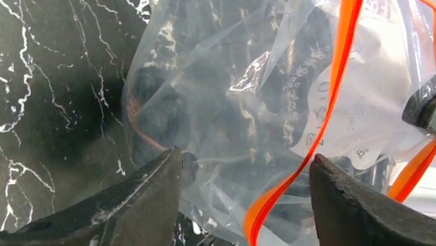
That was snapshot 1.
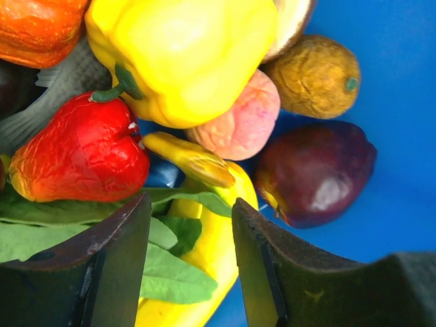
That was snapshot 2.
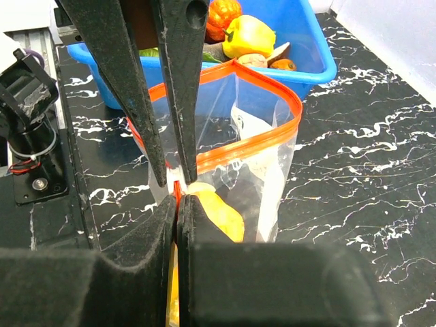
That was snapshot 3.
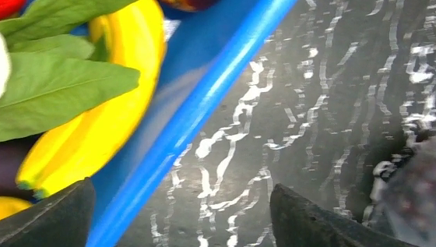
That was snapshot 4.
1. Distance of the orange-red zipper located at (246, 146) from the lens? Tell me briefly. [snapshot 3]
7.0 inches, roughly.
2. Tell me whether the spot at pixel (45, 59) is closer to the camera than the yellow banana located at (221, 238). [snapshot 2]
yes
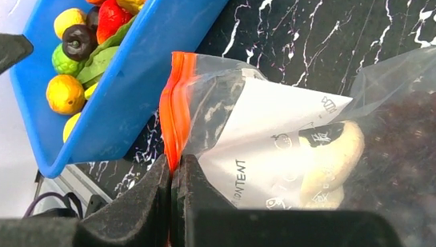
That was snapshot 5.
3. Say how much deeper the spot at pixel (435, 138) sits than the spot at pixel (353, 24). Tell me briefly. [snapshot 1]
By about 1.8 inches.
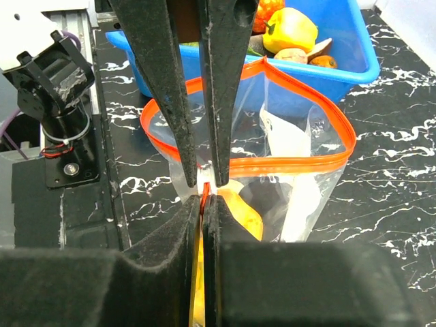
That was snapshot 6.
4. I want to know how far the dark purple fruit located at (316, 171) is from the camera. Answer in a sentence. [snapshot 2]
Its depth is about 7.3 inches.
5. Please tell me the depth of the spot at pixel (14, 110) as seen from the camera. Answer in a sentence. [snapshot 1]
It's roughly 10.6 inches from the lens.
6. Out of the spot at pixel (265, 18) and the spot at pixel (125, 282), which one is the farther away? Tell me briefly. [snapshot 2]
Looks like the spot at pixel (265, 18).
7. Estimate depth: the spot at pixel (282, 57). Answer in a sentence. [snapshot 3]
That's 22.7 inches.
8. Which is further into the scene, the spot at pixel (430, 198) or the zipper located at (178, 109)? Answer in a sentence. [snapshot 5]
The more distant is the spot at pixel (430, 198).
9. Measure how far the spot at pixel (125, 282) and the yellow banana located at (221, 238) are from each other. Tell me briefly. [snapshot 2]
Around 3.8 inches.
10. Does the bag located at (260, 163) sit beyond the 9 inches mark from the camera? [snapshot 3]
no
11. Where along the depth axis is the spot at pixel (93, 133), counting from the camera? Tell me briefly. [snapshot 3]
About 18.4 inches.
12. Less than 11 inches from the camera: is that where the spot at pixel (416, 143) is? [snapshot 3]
no
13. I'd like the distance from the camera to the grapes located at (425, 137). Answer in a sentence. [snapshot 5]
It's about 11.7 inches away.
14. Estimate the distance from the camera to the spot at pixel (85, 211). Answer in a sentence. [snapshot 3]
The depth is 15.4 inches.
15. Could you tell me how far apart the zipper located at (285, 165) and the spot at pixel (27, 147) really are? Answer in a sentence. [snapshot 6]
They're about 16.5 inches apart.
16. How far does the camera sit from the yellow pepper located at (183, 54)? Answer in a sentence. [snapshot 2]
It's about 4.6 inches away.
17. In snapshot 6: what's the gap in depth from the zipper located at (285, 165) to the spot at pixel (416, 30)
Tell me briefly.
21.0 inches farther.
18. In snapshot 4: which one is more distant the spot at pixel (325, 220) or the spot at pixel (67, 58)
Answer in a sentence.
I think the spot at pixel (67, 58).
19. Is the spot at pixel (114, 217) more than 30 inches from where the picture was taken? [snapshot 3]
no
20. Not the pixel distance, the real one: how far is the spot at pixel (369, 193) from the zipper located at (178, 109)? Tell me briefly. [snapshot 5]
9.2 inches
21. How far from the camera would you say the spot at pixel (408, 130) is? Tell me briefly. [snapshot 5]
Roughly 12.0 inches from the viewpoint.
